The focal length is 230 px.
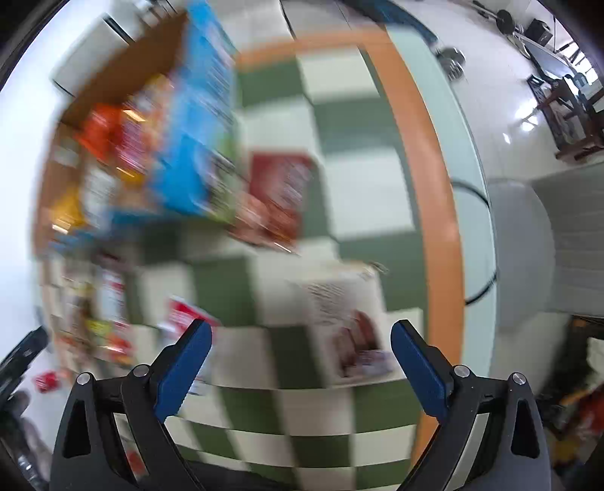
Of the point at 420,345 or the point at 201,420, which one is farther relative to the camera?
the point at 201,420

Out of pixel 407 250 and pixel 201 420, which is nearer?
pixel 407 250

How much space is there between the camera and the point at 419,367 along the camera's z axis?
7.7 centimetres

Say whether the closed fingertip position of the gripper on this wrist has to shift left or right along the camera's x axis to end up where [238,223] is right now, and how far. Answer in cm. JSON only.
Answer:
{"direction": "left", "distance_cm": 6.0}

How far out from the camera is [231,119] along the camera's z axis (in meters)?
0.214

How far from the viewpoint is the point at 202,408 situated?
25.0 centimetres

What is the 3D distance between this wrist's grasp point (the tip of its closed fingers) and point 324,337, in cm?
7.5

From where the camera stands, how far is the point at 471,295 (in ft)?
0.631

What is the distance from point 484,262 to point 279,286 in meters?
0.219

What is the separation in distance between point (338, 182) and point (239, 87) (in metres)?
0.173

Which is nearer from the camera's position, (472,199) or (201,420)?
(472,199)

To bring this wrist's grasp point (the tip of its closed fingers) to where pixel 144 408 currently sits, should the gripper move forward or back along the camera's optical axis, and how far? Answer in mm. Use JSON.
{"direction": "back", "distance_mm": 81}

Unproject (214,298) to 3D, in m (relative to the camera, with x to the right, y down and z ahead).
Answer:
(-0.092, 0.045, 0.235)

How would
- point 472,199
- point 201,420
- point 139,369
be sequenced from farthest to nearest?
point 201,420, point 472,199, point 139,369

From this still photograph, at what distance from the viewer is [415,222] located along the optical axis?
0.654 ft

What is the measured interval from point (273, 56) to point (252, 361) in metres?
0.367

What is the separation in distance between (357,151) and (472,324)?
22.0 centimetres

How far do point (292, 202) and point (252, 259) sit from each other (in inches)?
2.66

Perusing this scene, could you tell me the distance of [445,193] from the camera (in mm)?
192

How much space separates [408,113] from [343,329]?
0.227 metres

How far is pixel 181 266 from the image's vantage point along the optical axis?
241 mm

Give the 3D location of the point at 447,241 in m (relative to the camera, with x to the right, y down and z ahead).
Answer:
(0.144, -0.015, 0.195)

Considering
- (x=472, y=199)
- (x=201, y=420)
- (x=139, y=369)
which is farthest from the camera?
(x=201, y=420)

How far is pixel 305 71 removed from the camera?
207 mm

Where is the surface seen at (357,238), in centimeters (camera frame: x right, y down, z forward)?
(5.3, -1.6, 20.9)

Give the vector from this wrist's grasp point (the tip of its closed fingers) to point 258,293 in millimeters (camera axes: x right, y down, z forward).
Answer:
(-42, 0, 97)

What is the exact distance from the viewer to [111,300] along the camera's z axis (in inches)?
10.49
